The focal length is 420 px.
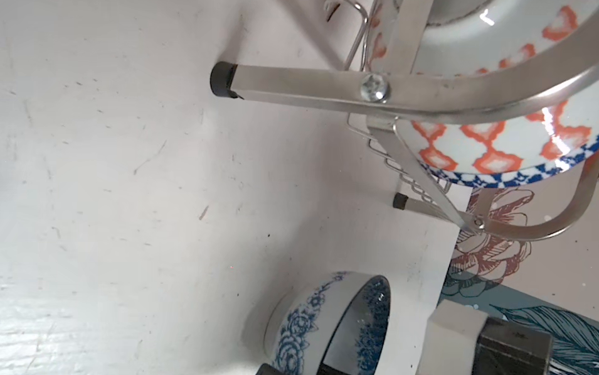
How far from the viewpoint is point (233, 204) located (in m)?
0.235

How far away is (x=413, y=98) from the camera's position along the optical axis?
14.8 cm

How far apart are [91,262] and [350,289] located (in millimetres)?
165

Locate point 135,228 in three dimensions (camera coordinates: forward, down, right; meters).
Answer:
(0.179, 0.017, -0.073)

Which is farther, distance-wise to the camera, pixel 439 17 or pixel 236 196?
pixel 236 196

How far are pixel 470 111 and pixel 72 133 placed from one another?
0.135m

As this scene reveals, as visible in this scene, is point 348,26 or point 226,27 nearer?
point 226,27

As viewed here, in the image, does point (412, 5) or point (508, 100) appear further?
point (412, 5)

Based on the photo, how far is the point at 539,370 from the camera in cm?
18.7

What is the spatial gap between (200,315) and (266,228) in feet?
0.213

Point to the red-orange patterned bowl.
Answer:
(515, 54)

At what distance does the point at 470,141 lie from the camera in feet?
0.600

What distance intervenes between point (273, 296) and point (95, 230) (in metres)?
0.161

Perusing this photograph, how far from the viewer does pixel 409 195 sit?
50.3 cm

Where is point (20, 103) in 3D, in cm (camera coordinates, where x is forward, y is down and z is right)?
(12.6, -2.6, -9.2)

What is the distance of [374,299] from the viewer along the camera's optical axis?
12.97 inches

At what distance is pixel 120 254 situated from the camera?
0.176 metres

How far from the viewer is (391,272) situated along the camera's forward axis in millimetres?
520
